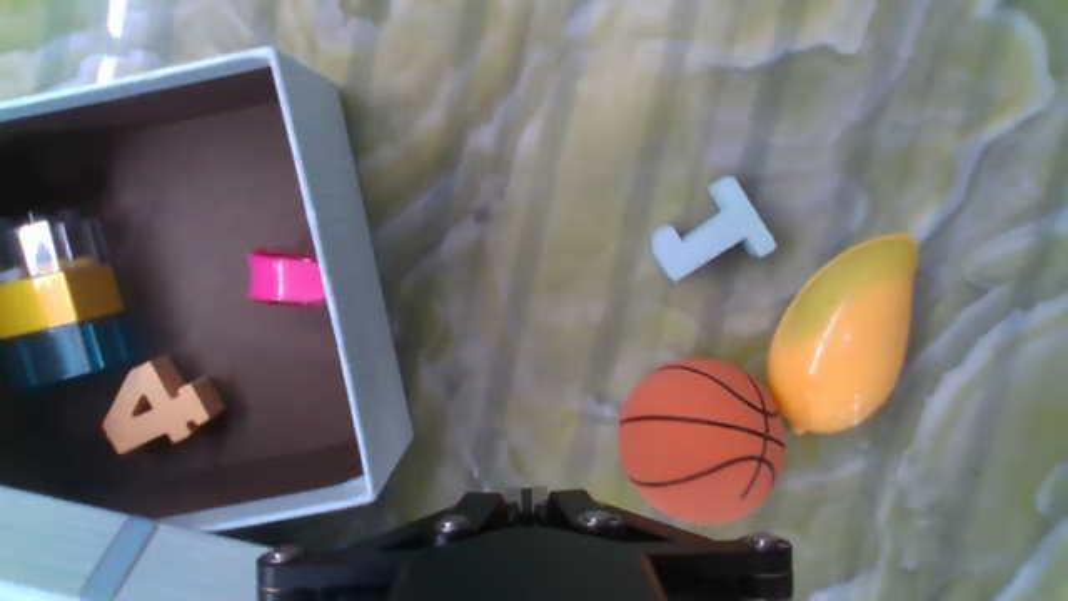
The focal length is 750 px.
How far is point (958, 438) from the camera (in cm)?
31.2
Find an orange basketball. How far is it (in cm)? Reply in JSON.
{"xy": [703, 436], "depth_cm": 25.4}
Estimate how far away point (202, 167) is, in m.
0.299
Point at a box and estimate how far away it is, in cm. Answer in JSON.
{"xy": [194, 151], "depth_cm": 29.8}
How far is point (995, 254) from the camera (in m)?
0.302
